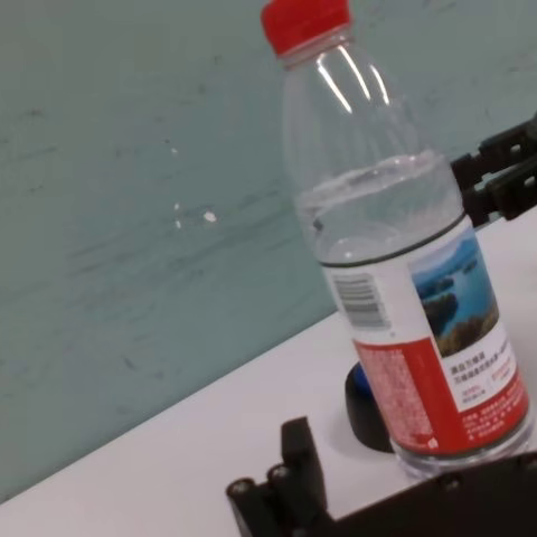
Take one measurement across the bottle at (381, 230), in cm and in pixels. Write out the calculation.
Actual span: about 6.1 cm
Edge pixels: (316, 255), (461, 201)
Span in the image = sqrt((461 - 316)^2 + (255 - 201)^2) = 155 px
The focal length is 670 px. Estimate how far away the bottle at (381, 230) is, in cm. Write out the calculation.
Distance from the camera = focal length * actual span / span in the image = 670 * 6.1 / 155 = 26.4 cm
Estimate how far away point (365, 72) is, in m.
0.253
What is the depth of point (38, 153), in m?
0.479
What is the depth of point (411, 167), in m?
0.252
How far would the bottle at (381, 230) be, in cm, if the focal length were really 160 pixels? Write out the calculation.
Distance from the camera = focal length * actual span / span in the image = 160 * 6.1 / 155 = 6.3 cm
